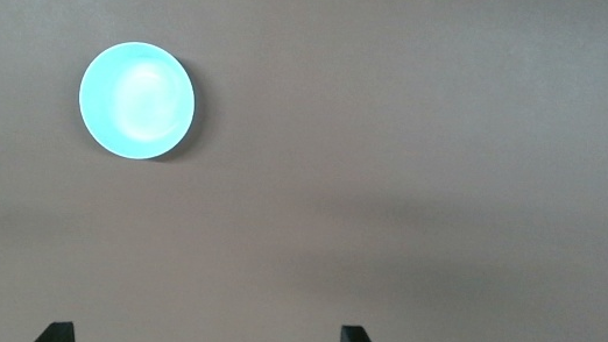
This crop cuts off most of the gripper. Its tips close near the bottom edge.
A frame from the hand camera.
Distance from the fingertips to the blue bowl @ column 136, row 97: 38 cm.
